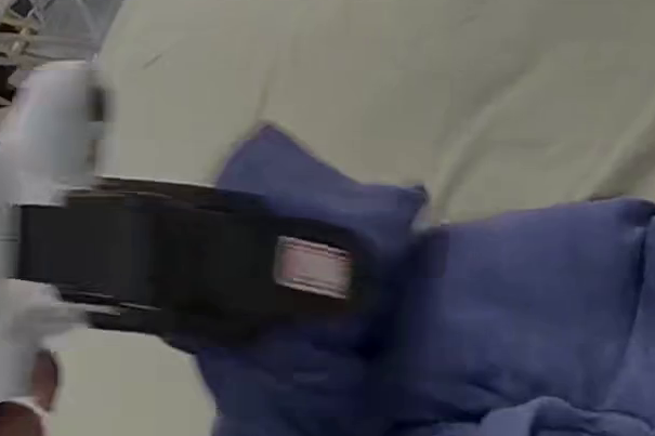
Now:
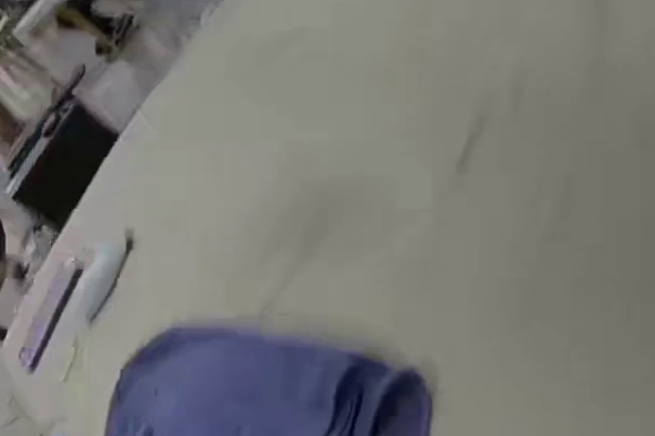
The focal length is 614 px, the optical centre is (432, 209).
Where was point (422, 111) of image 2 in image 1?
[237, 87]
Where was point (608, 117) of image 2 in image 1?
[353, 48]
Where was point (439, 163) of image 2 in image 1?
[247, 121]
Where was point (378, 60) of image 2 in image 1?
[210, 58]
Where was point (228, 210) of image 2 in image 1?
hidden
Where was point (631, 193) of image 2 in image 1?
[365, 97]
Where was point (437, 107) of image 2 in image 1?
[247, 81]
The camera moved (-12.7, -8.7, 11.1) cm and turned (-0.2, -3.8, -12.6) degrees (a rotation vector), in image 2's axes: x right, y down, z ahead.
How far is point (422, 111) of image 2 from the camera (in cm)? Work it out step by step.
In image 1: (237, 87)
Lens distortion: too large to triangulate
Depth ≈ 53.9 cm
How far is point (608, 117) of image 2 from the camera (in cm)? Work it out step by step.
In image 1: (353, 48)
Lens distortion: too large to triangulate
Depth ≈ 41.9 cm
